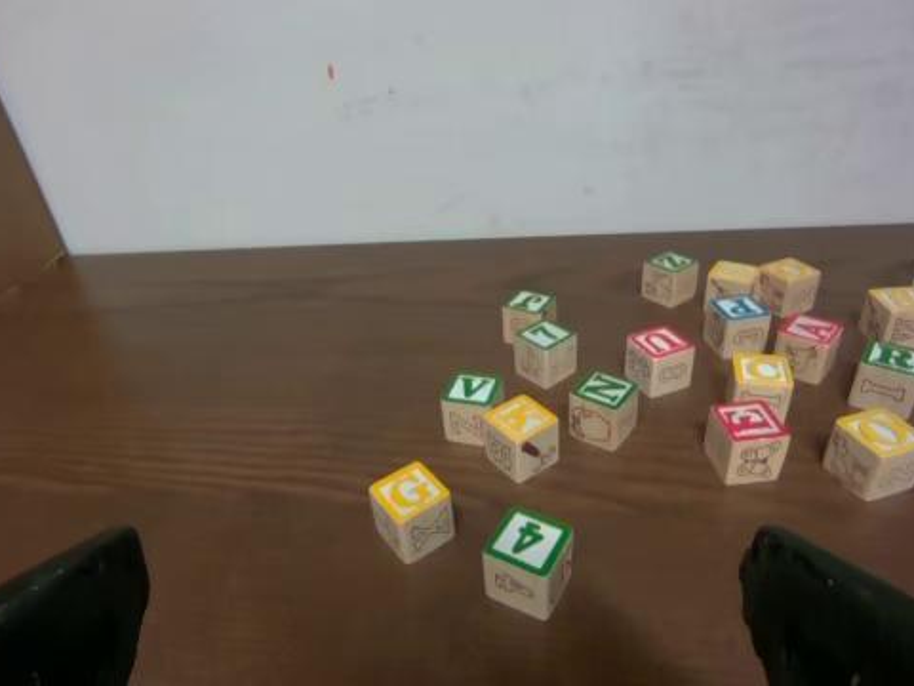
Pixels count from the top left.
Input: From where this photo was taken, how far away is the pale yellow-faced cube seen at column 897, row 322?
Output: 15.3 inches
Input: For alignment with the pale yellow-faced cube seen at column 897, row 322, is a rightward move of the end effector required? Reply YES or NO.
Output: YES
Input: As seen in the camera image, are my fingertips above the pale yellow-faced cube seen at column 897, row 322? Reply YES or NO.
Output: NO
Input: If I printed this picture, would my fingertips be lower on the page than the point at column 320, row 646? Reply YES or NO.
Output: NO
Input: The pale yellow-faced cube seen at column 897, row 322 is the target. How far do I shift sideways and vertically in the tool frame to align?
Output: right 11.4 inches, then down 3.4 inches
